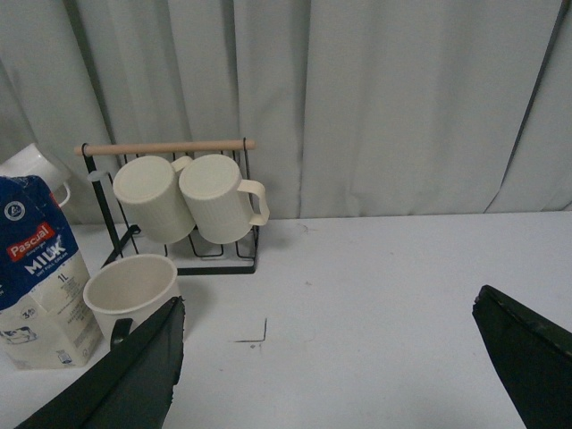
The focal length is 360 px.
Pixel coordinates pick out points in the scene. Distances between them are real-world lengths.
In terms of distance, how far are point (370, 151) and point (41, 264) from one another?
1.486 ft

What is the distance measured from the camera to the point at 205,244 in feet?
1.850

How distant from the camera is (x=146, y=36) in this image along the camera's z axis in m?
0.453

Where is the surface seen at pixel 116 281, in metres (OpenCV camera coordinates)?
(-0.194, 0.071, 0.404)

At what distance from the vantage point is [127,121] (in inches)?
21.23

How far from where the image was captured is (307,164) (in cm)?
56.5

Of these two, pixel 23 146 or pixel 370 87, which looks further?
pixel 23 146

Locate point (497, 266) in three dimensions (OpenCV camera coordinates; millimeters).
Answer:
(311, 71, 521)

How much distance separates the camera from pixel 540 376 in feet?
0.252

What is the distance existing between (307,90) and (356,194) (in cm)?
20.2

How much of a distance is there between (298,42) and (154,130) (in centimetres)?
24.1

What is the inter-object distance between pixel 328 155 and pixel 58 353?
17.08 inches

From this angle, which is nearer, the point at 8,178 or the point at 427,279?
the point at 8,178

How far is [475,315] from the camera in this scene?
0.098 meters

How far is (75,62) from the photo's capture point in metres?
0.476

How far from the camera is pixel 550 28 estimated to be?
0.454 metres

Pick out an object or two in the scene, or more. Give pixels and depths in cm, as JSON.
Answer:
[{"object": "carton", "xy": [40, 286], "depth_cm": 33.0}, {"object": "cup", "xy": [132, 290], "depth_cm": 42.6}]
